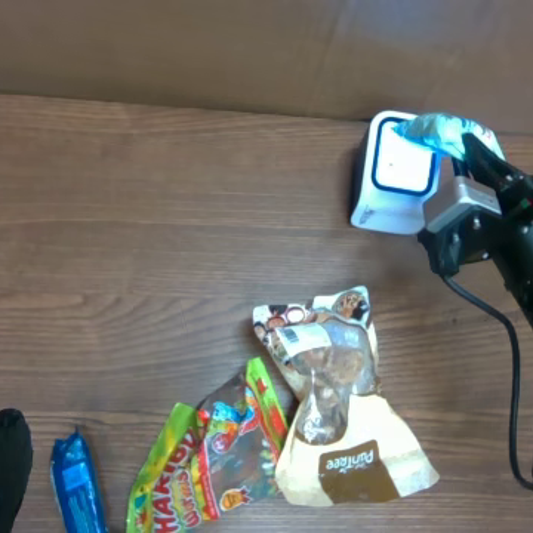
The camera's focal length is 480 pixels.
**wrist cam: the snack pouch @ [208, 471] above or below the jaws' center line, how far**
Down by 11.4 in.

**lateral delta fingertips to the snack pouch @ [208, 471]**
Left by 2.6 in.

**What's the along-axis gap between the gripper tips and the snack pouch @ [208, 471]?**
9.6 in.

